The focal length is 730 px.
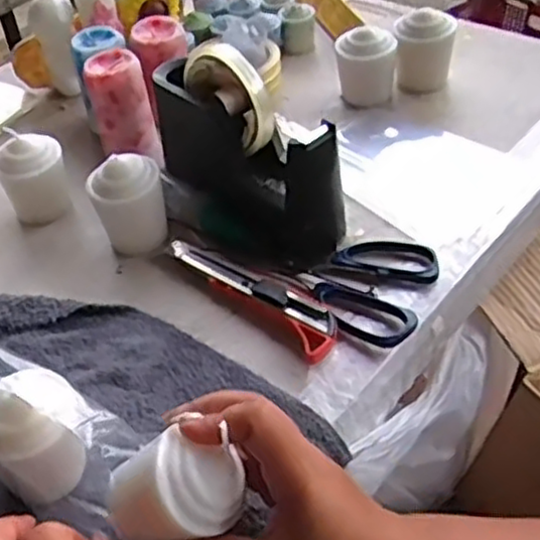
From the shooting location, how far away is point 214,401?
1.279 ft

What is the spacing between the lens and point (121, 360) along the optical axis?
501mm

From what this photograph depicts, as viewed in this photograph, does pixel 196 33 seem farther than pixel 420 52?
Yes

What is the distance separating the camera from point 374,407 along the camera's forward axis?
488 mm

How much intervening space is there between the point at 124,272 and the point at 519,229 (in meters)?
0.316

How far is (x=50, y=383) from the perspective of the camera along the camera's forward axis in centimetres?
41.6

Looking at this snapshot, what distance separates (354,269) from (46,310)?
22.8cm

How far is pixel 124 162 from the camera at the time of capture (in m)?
0.551

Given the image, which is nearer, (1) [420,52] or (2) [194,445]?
(2) [194,445]

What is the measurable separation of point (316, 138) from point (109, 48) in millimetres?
255

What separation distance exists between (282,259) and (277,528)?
0.811ft

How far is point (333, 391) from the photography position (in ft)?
1.565

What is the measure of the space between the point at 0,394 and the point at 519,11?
68.82 inches

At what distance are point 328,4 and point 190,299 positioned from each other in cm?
43.1

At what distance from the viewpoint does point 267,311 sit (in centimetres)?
51.3

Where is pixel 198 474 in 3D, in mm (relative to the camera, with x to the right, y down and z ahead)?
(-34, 97, 354)

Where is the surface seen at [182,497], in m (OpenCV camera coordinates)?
(-0.041, 0.107, 0.351)

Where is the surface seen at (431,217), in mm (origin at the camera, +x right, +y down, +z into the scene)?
(127, -42, 583)

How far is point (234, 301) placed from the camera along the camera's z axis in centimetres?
53.0

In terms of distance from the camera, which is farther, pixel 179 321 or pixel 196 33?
pixel 196 33

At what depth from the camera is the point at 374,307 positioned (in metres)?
0.513

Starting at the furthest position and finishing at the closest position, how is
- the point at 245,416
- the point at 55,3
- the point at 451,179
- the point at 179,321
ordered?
the point at 55,3 → the point at 451,179 → the point at 179,321 → the point at 245,416

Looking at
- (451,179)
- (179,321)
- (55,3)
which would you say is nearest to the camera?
(179,321)
